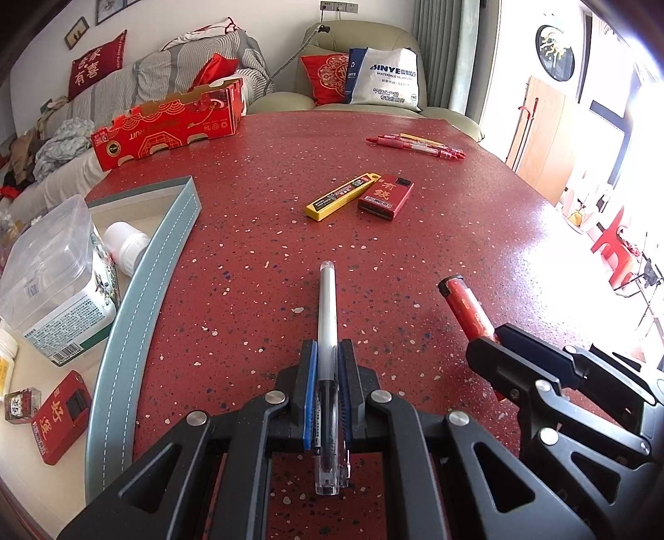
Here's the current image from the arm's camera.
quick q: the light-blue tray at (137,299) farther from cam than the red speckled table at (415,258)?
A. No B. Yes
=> A. No
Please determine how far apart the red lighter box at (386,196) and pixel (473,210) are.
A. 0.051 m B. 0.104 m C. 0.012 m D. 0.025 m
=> B. 0.104 m
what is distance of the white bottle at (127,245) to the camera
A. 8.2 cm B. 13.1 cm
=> B. 13.1 cm
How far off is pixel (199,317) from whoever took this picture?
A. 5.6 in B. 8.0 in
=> A. 5.6 in
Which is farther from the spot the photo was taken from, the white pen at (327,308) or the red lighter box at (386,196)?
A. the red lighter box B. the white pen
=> A. the red lighter box
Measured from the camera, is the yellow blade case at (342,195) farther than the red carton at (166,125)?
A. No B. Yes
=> A. No
